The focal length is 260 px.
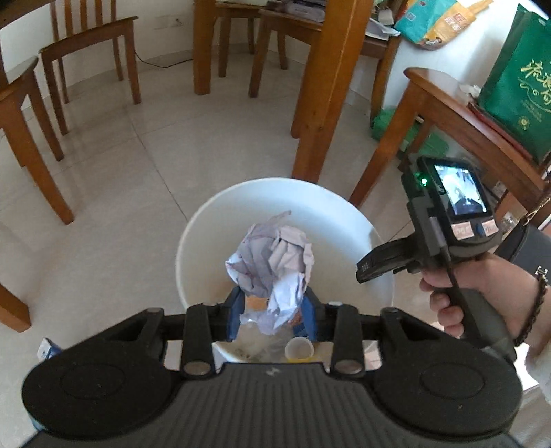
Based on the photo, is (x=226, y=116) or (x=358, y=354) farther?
(x=226, y=116)

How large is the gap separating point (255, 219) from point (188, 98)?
0.874 meters

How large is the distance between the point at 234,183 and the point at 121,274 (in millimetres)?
373

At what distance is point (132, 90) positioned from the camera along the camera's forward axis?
2.692 feet

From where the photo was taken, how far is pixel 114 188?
2.020 feet

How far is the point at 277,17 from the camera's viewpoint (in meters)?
0.588

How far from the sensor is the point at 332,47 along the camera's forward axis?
0.369 meters

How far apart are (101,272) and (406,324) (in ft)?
1.921

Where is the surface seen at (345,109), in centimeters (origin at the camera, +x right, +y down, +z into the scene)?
(32.3, -55.8, 104.8)

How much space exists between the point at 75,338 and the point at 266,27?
1.047 metres

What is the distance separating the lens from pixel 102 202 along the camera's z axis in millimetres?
581

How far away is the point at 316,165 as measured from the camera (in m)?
0.620

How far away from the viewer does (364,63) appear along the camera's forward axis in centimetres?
89.2

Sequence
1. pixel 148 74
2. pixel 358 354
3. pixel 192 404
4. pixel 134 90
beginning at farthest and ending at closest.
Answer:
pixel 148 74 → pixel 134 90 → pixel 358 354 → pixel 192 404

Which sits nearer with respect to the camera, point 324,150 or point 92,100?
point 324,150

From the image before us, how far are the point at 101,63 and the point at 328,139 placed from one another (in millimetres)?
1294

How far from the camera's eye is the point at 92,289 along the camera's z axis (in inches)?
17.64

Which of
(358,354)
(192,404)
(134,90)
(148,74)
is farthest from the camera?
(148,74)

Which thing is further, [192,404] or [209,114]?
[209,114]

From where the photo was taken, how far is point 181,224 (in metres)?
0.581

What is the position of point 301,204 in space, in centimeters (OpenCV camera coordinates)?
(3.3, -3.6, 32.1)

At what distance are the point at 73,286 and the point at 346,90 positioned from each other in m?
0.722

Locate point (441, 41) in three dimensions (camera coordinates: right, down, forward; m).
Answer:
(0.509, -0.585, 0.493)
